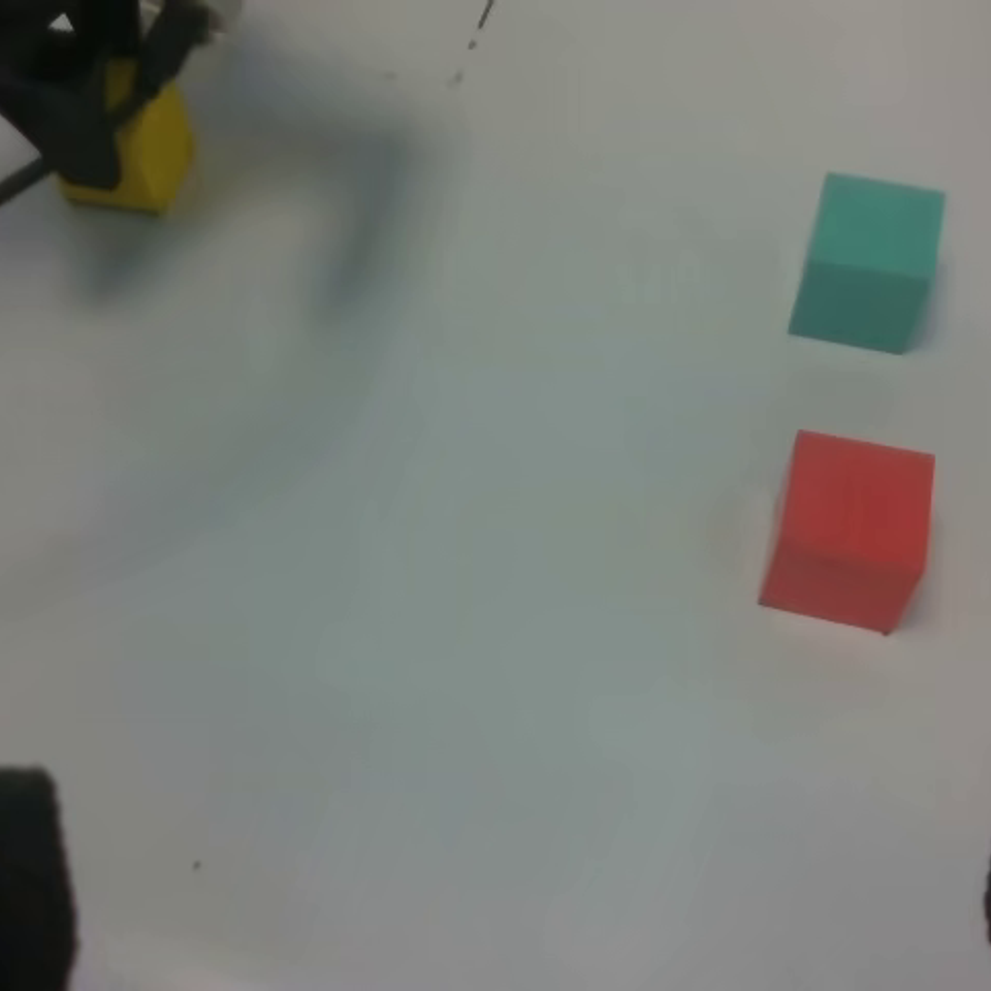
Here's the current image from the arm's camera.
the teal cube how wide Answer: 40 mm, roughly.
Say the depth of the yellow block at (153, 143). Answer: 457 mm or so.
